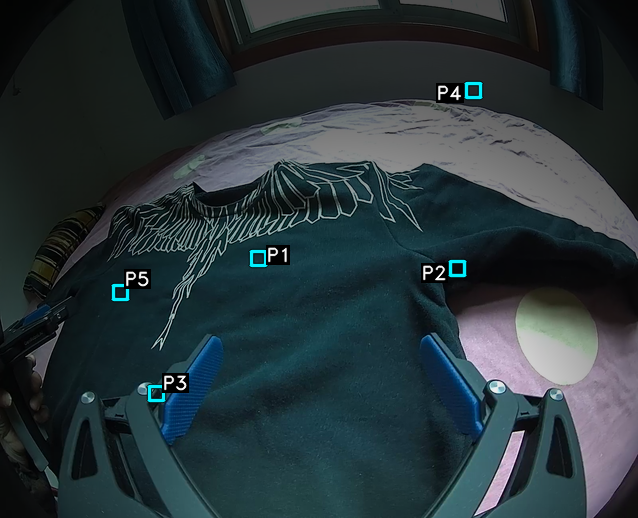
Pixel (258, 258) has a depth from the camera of 249 mm.
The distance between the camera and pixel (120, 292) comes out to 285 mm.
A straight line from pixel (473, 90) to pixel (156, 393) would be 928 mm long.
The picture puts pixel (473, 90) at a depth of 506 mm.
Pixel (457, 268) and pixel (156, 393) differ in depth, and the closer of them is pixel (156, 393).
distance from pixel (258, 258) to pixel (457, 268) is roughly 190 mm
